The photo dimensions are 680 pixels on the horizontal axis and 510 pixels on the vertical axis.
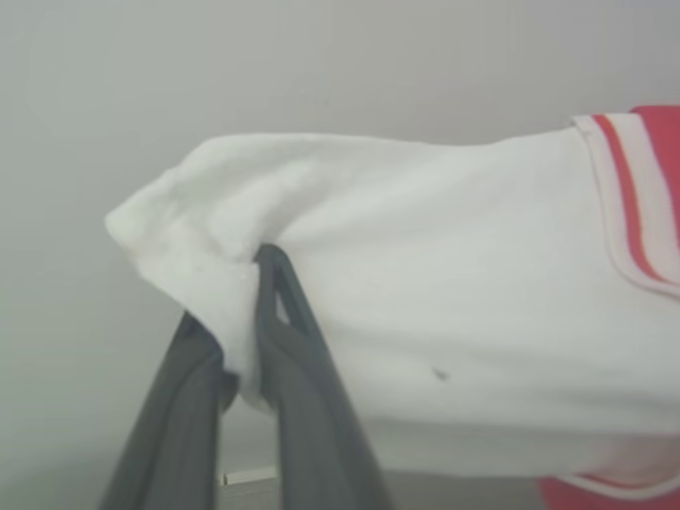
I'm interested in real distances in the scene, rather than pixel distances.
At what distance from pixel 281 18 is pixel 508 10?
5.76 inches

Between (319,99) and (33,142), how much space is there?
217 millimetres

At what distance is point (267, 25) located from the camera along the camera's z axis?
0.310 metres

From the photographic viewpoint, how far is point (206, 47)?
312mm

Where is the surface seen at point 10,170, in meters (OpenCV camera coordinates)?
(-0.257, -0.065, 0.344)

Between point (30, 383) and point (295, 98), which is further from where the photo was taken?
point (30, 383)

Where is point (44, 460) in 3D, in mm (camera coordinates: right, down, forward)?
(-346, 244, 539)

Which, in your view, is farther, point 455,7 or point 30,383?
point 30,383

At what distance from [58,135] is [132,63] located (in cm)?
8.3

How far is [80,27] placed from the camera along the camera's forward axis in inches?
11.61

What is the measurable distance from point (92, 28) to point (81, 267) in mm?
202

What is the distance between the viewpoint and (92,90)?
1.045 feet

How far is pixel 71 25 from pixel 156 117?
8.1 cm

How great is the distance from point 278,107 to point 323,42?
0.053 m

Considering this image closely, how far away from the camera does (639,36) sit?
34.3 cm

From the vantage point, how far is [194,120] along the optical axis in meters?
0.339

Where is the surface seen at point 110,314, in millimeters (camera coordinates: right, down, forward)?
(-213, 56, 432)

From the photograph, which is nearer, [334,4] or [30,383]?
[334,4]

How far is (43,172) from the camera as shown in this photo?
1.142 ft

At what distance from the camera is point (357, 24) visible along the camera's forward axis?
1.040 ft

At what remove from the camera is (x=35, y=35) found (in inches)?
11.56
